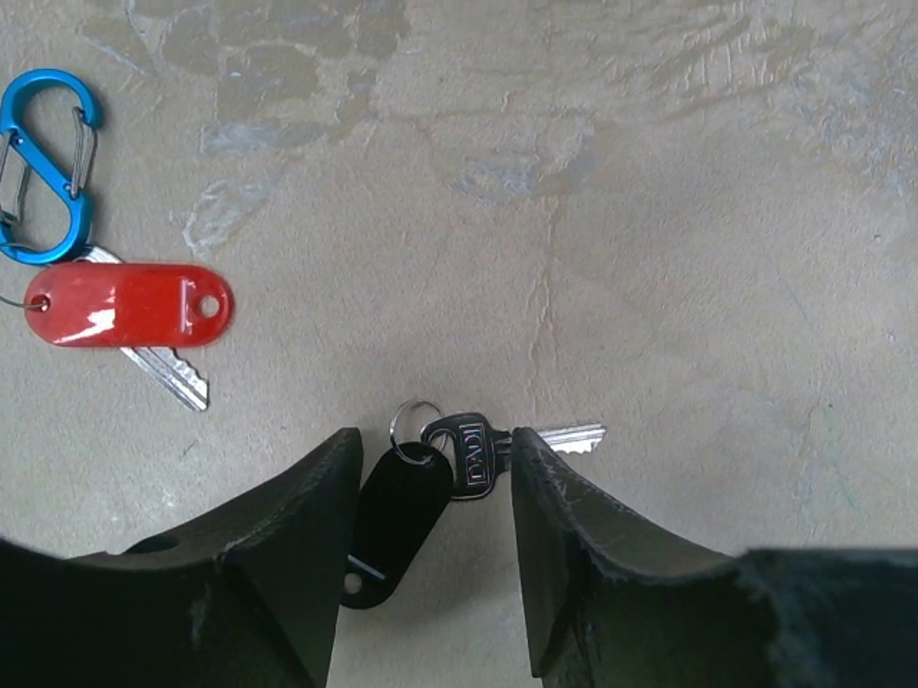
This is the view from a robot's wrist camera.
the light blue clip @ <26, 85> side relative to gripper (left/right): Left
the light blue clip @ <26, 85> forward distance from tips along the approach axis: 0.065 m
